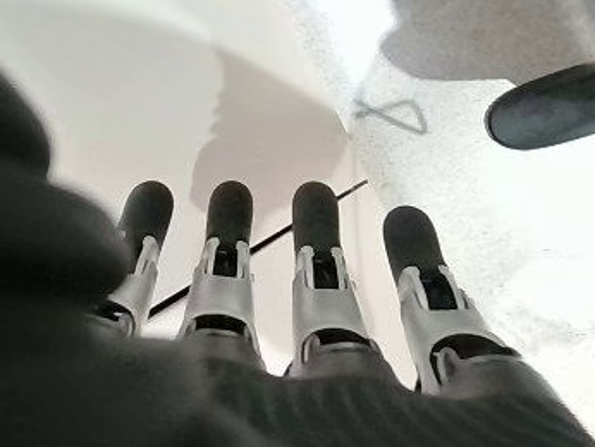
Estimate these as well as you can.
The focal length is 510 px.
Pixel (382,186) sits 58 cm from the camera.
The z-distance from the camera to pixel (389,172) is 58 cm.
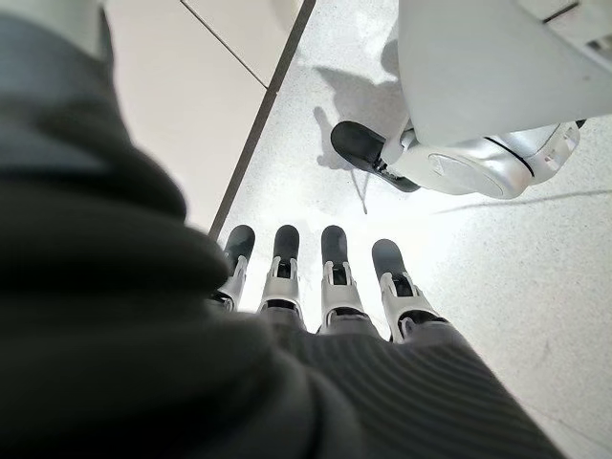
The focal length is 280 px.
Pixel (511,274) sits 46 cm from the camera.
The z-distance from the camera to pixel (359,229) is 54 cm.
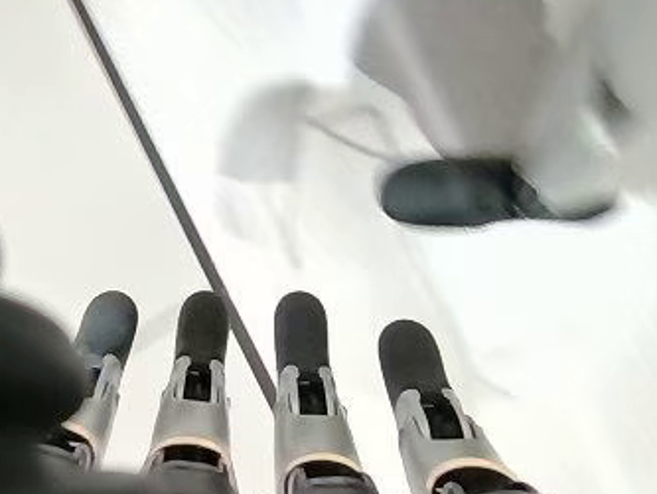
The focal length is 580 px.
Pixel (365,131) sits 58 cm from the camera.
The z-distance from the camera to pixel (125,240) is 42 cm.
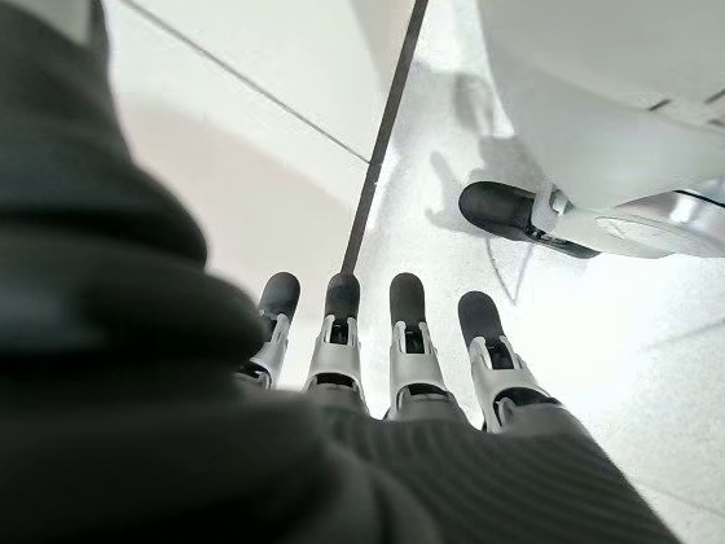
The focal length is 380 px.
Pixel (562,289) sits 51 cm from the camera.
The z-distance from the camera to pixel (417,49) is 60 cm.
